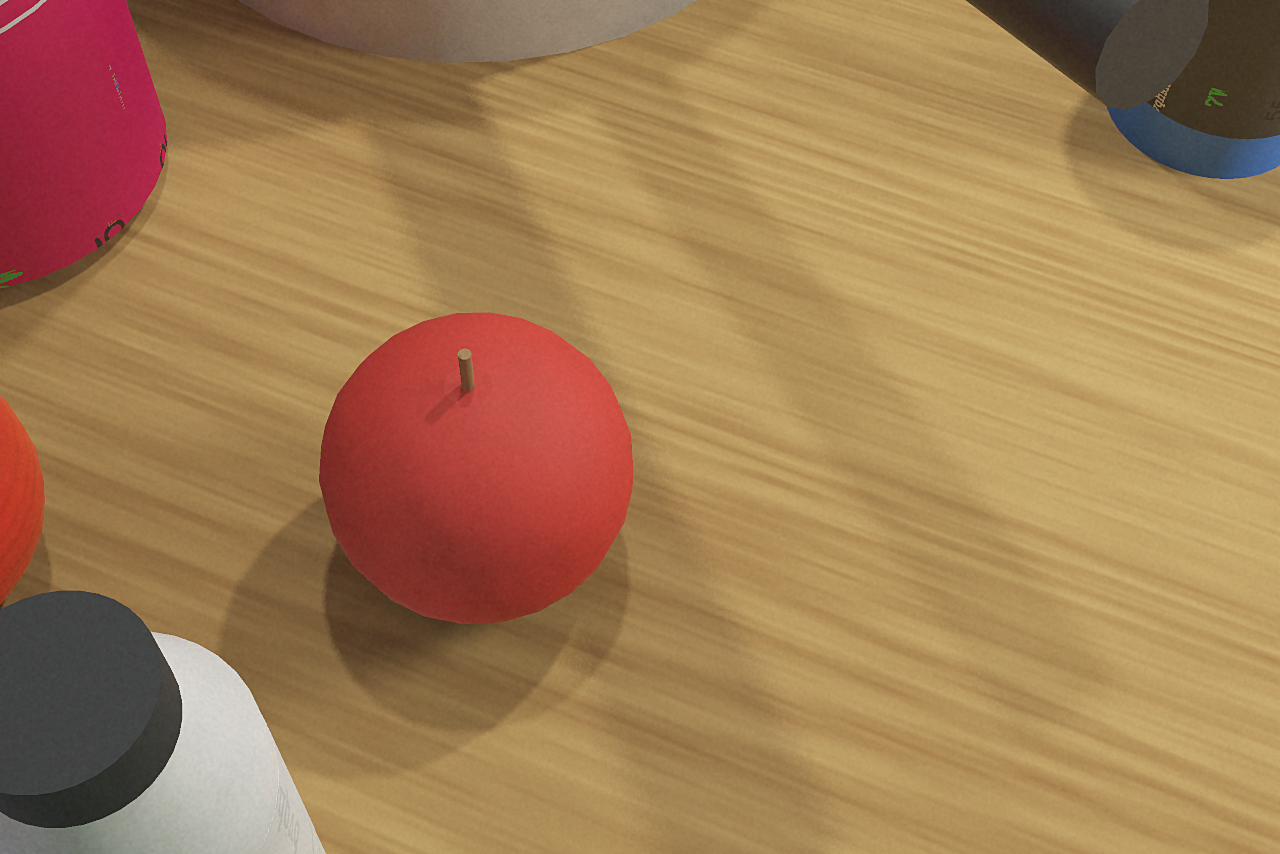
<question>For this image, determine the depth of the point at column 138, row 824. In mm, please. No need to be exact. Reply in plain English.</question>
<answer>Maybe 216mm.</answer>
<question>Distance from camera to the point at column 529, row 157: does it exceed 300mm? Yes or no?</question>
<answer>yes</answer>
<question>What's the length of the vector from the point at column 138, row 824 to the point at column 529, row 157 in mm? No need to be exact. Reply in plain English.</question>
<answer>It's about 229mm.</answer>
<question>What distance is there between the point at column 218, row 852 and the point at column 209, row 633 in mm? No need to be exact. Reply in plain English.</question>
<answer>Close to 105mm.</answer>
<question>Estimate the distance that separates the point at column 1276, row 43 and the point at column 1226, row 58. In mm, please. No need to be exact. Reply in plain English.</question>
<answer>That's roughly 12mm.</answer>
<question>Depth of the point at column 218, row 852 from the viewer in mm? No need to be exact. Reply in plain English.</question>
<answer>Around 226mm.</answer>
